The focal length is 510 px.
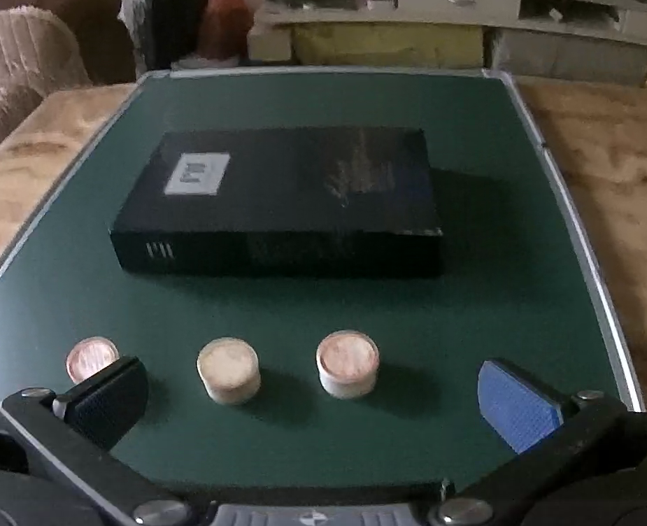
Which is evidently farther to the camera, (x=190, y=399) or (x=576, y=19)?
(x=576, y=19)

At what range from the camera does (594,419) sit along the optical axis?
8.0 cm

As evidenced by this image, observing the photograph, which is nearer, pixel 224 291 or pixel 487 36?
pixel 224 291

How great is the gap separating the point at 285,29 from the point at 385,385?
1.73 meters

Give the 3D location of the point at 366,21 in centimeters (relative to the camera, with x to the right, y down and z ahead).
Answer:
(15.7, -85.4, 171.2)

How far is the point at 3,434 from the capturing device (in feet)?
0.24

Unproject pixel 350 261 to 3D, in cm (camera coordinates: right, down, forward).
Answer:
(2.1, -0.1, 39.8)

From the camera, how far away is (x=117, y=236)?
1.306 ft

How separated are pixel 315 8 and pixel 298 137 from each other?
4.919 ft

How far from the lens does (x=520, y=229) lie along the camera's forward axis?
44.3 centimetres

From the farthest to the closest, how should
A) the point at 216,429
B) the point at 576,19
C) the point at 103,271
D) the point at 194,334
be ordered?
the point at 576,19
the point at 103,271
the point at 194,334
the point at 216,429

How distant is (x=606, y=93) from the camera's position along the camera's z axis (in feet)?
2.24

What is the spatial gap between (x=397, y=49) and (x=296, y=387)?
171.0cm

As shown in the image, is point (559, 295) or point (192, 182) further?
point (192, 182)

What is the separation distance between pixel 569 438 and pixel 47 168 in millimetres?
660

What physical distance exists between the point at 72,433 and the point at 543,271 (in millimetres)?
397

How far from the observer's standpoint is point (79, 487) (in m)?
0.06

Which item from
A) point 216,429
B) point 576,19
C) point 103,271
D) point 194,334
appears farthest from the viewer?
point 576,19

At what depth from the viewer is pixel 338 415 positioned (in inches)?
12.70

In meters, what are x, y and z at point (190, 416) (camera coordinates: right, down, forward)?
(-0.086, 0.101, 0.324)

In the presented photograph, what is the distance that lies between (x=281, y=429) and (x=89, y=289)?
0.21 meters

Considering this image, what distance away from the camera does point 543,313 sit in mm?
374

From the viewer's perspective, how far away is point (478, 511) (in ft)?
0.19
